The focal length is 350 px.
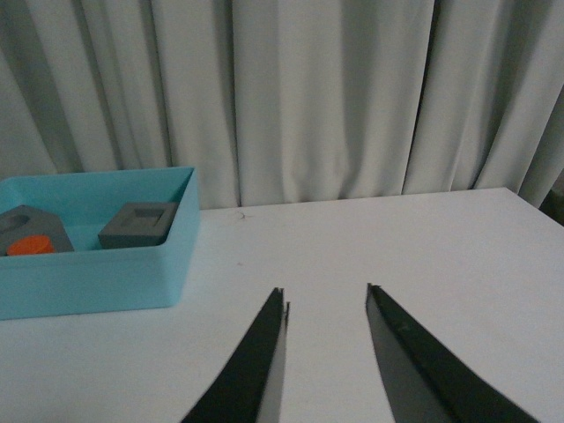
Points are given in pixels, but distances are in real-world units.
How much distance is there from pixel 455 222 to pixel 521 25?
33.6cm

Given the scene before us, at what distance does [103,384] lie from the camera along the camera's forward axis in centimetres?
37.2

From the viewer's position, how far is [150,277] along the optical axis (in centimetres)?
42.7

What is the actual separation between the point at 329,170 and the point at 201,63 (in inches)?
11.45

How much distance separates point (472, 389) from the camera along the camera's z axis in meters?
0.062

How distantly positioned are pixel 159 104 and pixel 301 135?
9.59 inches

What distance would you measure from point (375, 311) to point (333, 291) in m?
0.409

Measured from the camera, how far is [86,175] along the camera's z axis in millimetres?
595

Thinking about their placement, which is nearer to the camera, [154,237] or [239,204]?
[154,237]

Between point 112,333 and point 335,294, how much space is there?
29.0cm

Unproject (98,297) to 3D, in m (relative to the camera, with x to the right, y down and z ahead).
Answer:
(-0.233, 0.103, 0.441)

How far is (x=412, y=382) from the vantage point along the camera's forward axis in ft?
0.232

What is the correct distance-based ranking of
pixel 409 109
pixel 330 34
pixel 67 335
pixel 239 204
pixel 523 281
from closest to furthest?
pixel 67 335 → pixel 523 281 → pixel 330 34 → pixel 409 109 → pixel 239 204

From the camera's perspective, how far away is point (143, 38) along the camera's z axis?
1.624 ft

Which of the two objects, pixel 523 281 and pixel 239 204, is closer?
pixel 523 281

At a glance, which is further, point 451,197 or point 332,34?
point 451,197

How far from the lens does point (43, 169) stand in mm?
604

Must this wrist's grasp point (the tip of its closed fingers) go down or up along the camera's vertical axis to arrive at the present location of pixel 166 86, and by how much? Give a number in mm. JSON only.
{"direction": "up", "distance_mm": 221}

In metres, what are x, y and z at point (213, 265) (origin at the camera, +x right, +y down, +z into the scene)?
(-0.105, 0.077, 0.540)

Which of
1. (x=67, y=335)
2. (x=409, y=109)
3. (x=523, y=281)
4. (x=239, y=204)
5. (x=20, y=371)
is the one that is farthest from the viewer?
(x=239, y=204)

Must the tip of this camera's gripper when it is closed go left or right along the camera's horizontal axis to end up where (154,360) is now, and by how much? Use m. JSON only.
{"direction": "left", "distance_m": 0.153}

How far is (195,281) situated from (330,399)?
0.254 m

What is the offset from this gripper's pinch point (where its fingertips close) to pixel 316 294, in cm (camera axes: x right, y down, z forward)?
(3.9, 8.6, 38.2)

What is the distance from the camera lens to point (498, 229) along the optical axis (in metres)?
0.609

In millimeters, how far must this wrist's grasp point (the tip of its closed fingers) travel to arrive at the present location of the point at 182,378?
336

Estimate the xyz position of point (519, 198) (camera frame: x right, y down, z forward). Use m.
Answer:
(0.477, -0.034, 0.699)

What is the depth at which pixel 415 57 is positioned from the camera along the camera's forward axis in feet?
1.801
